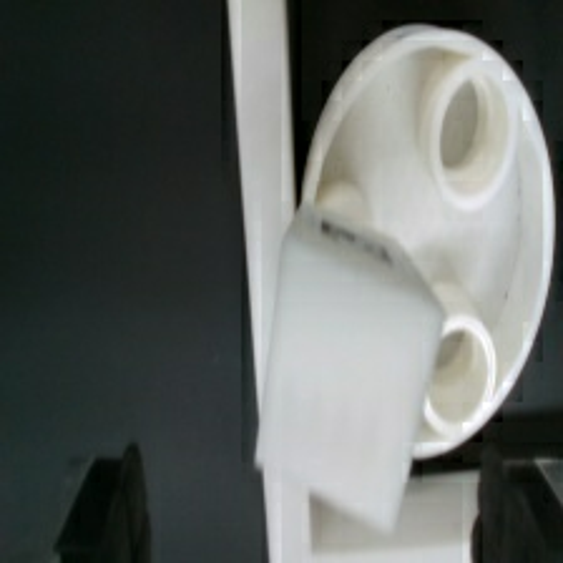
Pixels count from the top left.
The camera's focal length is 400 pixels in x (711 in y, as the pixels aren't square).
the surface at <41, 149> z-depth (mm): 189
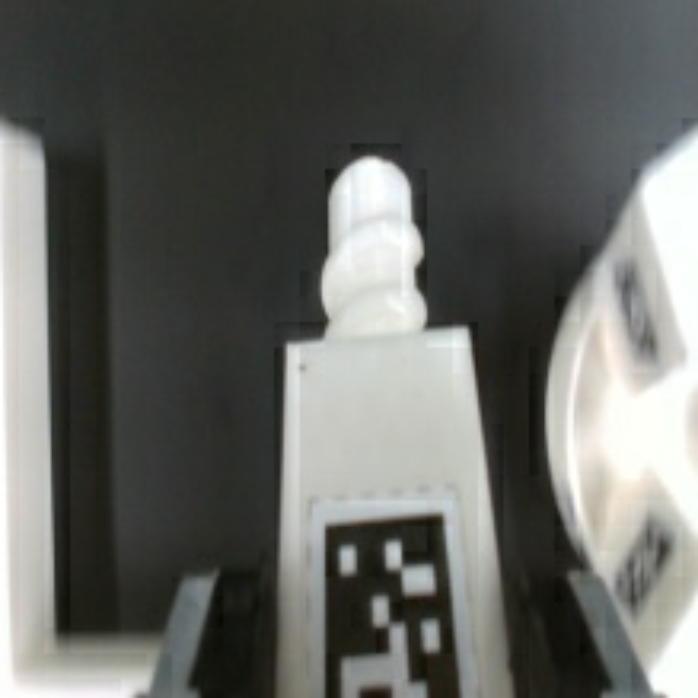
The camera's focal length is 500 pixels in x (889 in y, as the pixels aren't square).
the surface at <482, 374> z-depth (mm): 242
